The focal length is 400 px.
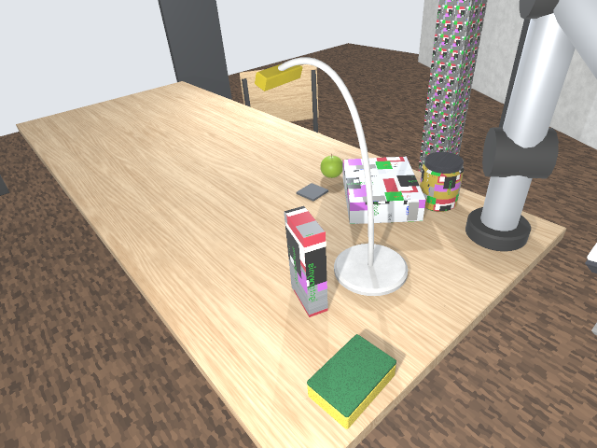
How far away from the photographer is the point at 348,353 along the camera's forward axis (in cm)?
58.3

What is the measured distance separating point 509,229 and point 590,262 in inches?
12.71

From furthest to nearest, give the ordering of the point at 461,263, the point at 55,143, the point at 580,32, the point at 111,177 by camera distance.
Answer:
the point at 55,143 → the point at 111,177 → the point at 461,263 → the point at 580,32

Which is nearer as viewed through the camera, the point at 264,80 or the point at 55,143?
the point at 264,80

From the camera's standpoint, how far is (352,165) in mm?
1010

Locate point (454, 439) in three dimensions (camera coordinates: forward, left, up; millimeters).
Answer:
(1340, -525, -723)

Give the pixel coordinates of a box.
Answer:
(307, 259)

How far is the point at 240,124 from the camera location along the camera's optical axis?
1455 millimetres

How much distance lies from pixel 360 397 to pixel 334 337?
0.134m

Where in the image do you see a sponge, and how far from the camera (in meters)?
[351,380], 0.547 meters

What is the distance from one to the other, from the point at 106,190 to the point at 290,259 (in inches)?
26.75

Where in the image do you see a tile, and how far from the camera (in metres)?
(312, 191), 1.021 metres

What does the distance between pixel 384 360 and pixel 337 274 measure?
21.3 cm

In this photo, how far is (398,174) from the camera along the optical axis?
960 millimetres

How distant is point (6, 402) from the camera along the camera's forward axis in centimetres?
155.9

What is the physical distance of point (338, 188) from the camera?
1039mm

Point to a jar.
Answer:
(441, 180)

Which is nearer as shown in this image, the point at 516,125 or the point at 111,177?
the point at 516,125

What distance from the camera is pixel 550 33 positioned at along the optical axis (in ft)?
1.909

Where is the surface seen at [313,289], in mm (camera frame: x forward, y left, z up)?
(655, -25, -108)

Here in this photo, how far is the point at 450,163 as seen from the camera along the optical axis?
0.868m
